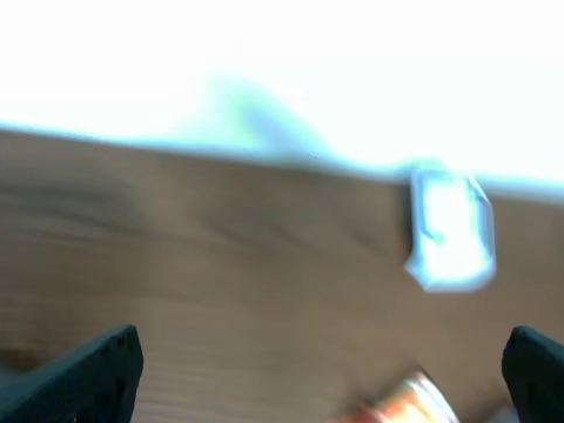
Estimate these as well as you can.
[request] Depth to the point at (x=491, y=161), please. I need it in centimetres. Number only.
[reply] 51.1
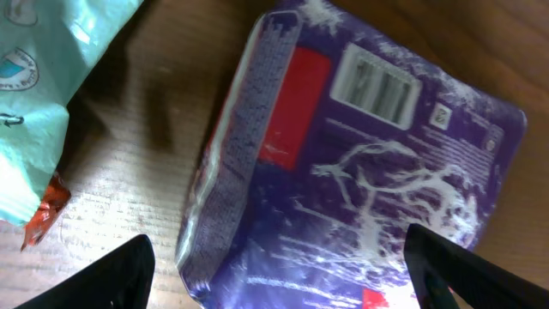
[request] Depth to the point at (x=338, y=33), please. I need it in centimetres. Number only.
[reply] 8.5
